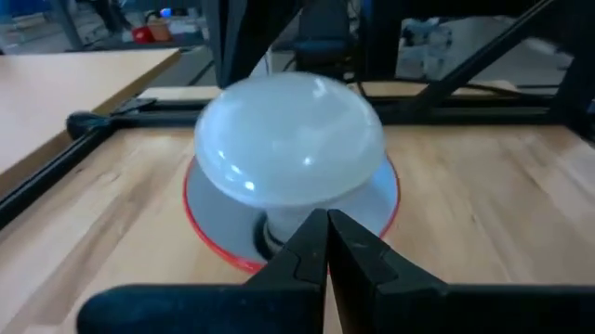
**Question:** The spot at pixel (153,119) is how far from the spot at pixel (520,247)? Use meters.
**Answer:** ~0.542 m

**Question:** For this image, is the camera closer to the spot at pixel (569,48) or not, when compared with the spot at pixel (520,247)? True or false?
**Answer:** false

**Question:** Which is at a greater distance from the camera, the spot at pixel (254,19) or the spot at pixel (417,248)?
**Answer:** the spot at pixel (417,248)

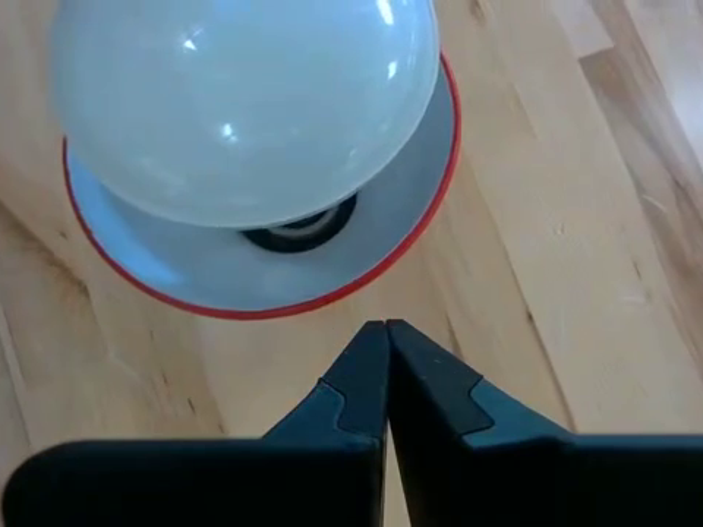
**Question:** The spot at pixel (634,324) is how far from the spot at pixel (513,191)? Use meters.
**Answer:** ~0.107 m

**Question:** For this image, is the camera closer to the spot at pixel (308,179) or not, when compared with the spot at pixel (634,324)? True or false?
**Answer:** true

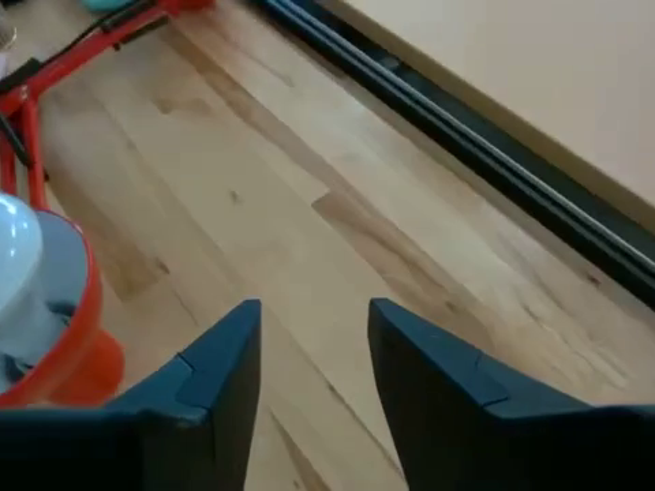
**Question:** The shade @ (74,328) is how far from the spot at pixel (478,325)? Use meters.
**Answer:** ~0.293 m

**Question:** For this image, is the camera closer to the shade @ (74,328) or not, when compared with the spot at pixel (377,41)? True or false?
**Answer:** true

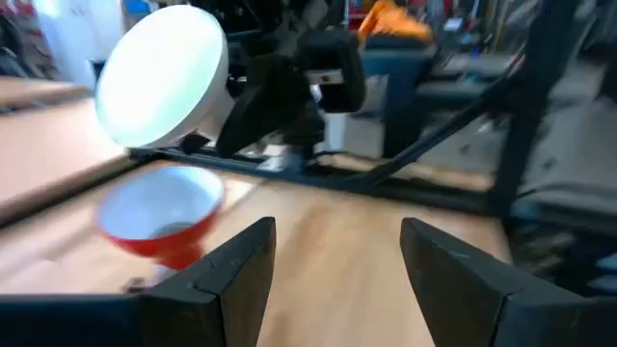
**Question:** The spot at pixel (369,293) is how far from the shade @ (165,78)? Use meters.
**Answer:** ~0.320 m

**Question:** For this image, is the camera closer to the spot at pixel (369,293) or not, when compared with the shade @ (165,78)? True or false?
**Answer:** false

